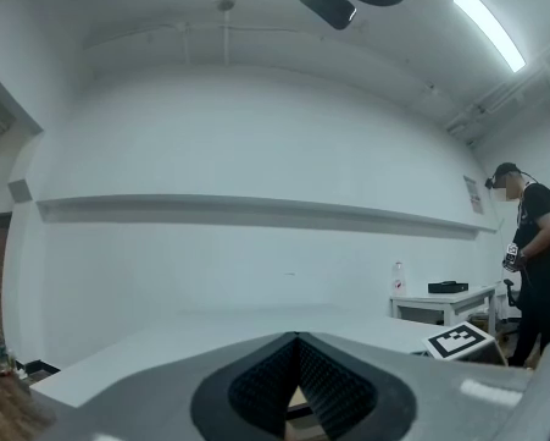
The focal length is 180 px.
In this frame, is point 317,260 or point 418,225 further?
point 418,225

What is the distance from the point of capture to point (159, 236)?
1152 millimetres

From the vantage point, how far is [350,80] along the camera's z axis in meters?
1.632

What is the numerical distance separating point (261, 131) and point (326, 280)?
118.1 cm

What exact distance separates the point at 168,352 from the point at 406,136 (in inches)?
95.22

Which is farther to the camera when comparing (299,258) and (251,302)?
(299,258)

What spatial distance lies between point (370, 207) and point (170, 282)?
148.3 cm

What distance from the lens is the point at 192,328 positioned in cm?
62.3

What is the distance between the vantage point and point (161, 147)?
119.2cm

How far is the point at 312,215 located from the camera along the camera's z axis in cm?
132.1

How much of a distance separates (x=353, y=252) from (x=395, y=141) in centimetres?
123.1

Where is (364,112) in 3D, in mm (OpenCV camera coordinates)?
(848, -1084, 1577)

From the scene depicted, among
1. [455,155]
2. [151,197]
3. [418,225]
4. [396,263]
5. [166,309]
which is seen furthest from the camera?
[455,155]

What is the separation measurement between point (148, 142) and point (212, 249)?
930mm

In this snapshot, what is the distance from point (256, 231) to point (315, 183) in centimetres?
52.0

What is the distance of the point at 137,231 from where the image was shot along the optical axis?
3.746ft

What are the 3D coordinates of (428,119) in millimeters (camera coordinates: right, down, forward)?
(1994, -1424, 1835)

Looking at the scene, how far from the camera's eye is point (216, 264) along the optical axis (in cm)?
114.5

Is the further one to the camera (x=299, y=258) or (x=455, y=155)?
(x=455, y=155)

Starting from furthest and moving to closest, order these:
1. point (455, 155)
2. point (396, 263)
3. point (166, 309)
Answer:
point (455, 155)
point (396, 263)
point (166, 309)

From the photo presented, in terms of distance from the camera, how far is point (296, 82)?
1.562 meters

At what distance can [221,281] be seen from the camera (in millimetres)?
1116

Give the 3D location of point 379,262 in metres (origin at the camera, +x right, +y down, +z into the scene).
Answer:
(0.822, 0.317, 1.278)
